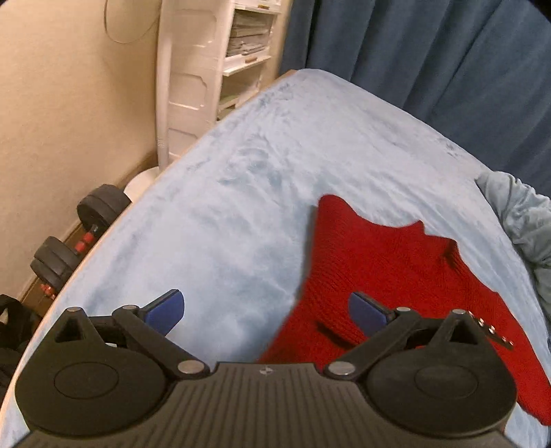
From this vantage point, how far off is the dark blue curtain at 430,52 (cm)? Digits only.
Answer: 73.8
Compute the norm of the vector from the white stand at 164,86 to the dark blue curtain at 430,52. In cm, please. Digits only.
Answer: 107.6
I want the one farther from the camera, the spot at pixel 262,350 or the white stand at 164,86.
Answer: white stand at 164,86
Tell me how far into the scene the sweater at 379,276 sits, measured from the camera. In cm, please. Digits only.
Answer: 29.9
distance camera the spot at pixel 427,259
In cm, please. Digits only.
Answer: 34.7
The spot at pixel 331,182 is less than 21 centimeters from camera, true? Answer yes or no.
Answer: No.
